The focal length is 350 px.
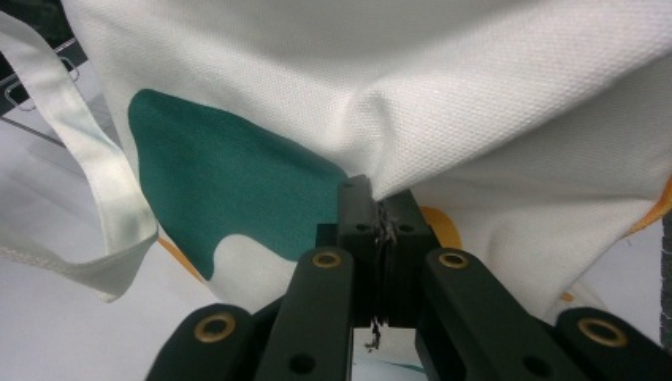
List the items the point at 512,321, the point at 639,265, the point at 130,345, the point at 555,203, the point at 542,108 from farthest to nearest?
the point at 130,345
the point at 639,265
the point at 555,203
the point at 542,108
the point at 512,321

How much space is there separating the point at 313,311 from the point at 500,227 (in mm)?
106

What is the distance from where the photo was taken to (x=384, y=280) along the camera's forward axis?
84mm

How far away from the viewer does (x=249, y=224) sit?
0.524 feet

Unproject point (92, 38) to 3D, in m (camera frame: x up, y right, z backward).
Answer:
(0.069, -0.109, -0.154)

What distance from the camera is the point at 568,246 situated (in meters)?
0.12

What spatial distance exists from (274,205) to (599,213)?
11.8 centimetres

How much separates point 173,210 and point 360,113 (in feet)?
0.38

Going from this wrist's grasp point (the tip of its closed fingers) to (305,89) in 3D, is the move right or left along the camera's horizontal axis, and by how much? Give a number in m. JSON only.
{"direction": "left", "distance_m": 0.020}

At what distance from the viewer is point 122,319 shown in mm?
264

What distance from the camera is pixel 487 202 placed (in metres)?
0.13

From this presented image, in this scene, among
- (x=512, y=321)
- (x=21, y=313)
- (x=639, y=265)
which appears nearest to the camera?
(x=512, y=321)

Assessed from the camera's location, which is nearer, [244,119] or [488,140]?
[488,140]

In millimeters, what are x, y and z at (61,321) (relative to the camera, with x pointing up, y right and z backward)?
(-105, -220, -275)

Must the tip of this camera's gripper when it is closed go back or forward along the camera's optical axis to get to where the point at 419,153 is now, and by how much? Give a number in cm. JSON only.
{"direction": "back", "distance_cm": 2.0}

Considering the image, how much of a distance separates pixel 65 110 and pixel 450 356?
230mm

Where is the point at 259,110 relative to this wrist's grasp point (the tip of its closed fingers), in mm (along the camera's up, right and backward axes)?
(39, -38, -19)

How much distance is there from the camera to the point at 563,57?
0.07 metres

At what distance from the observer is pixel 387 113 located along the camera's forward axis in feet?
0.32

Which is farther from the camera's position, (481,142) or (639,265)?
(639,265)

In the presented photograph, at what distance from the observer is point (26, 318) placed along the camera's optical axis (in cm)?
28.4

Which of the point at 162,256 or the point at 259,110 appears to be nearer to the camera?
the point at 259,110

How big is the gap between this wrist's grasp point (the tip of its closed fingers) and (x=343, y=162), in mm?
23

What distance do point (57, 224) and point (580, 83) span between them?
0.44 meters

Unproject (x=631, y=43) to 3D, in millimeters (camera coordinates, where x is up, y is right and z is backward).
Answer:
(29, 58, -67)

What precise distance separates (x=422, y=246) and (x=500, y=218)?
74mm

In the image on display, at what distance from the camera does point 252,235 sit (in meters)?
0.16
